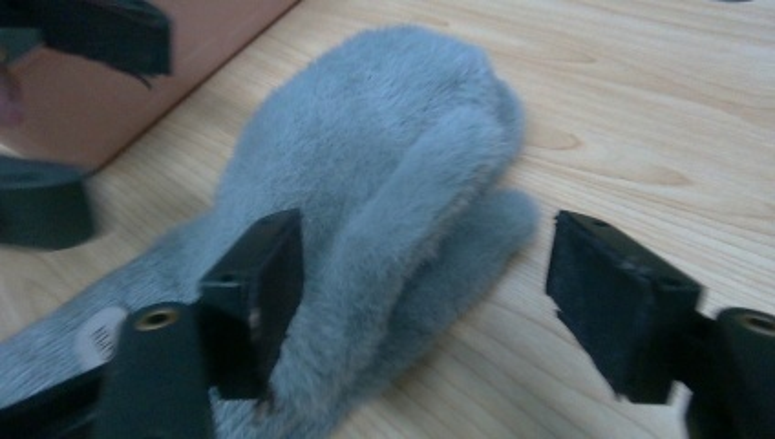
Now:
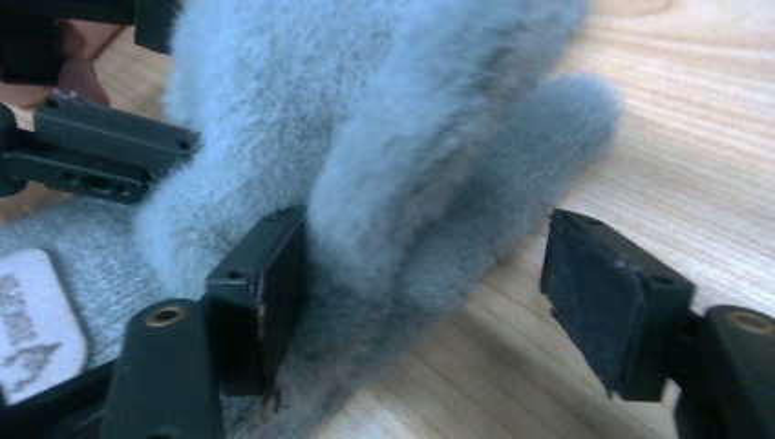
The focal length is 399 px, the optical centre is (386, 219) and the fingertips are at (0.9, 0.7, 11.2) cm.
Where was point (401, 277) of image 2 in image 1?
[399, 307]
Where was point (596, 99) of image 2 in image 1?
[523, 207]
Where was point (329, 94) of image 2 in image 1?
[347, 183]
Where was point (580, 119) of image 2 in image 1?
[512, 219]
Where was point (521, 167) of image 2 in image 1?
[475, 250]
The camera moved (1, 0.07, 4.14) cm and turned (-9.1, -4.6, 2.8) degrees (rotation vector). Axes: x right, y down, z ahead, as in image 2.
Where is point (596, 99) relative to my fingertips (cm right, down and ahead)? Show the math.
In image 1: (523, 207)
Lens distortion: small
Without the rotation = (523, 207) rotated by (9.1, 4.6, -2.8) degrees = (561, 133)
Disparity in x = 561 − 596 = -35 px
Pixels from centre = 561 − 386 = 175 px
Depth = (focal length × move right − pixels from centre × move ahead) / disparity = (399 × 1 − 175 × 4.14) / (-35) = (399 − 724.5) / (-35) = -325.5 / (-35) = 9.3 cm
Right of the camera = (x − centre x) × depth / focal length = (596 − 386) × 9.3 / 399 = 4.9 cm
Down from the camera = (y − centre y) × depth / focal length = (99 − 219) × 9.3 / 399 = -2.8 cm
Offset = (right, down, depth) − fingertips = (4.9, -2.8, 9.3) − (0.9, 0.7, 11.2) = (4.0, -3.5, -1.9) cm
Between the fingers? no
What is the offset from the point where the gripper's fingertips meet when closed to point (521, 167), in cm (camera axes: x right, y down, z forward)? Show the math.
In image 1: (475, 250)
Lens distortion: small, but there's too little parallax to triangulate reliably
Depth by eye ≈ 9.9 cm
Right of the camera = (x − centre x) × depth / focal length = (521 − 386) × 9.9 / 399 = 3.3 cm
Down from the camera = (y − centre y) × depth / focal length = (167 − 219) × 9.9 / 399 = -1.3 cm
Offset = (right, down, depth) − fingertips = (3.3, -1.3, 9.9) − (0.9, 0.7, 11.2) = (2.4, -2.0, -1.3) cm
Between the fingers? no
